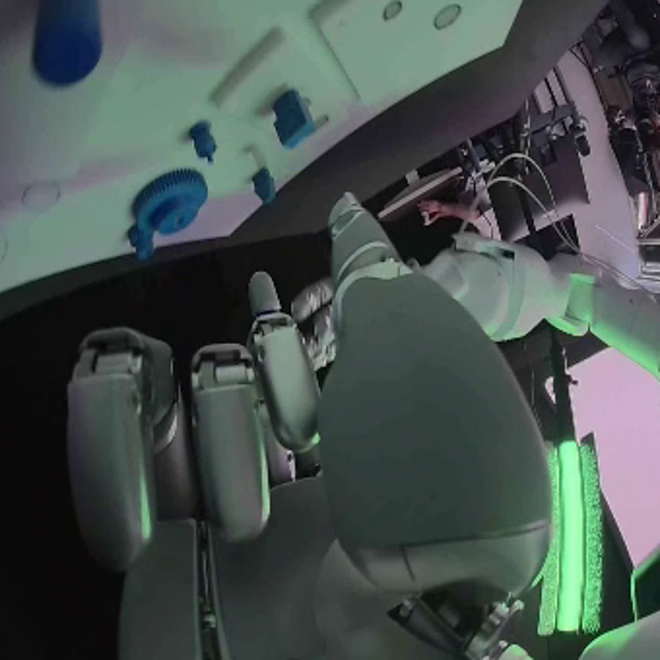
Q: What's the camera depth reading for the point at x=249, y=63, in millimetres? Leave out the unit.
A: 106
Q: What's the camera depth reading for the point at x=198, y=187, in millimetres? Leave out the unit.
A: 175
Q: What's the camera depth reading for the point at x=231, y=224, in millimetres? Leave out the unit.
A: 315
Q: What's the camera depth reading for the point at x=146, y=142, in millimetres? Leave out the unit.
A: 115
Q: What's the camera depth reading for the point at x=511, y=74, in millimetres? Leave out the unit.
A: 240
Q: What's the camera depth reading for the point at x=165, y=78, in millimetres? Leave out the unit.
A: 87
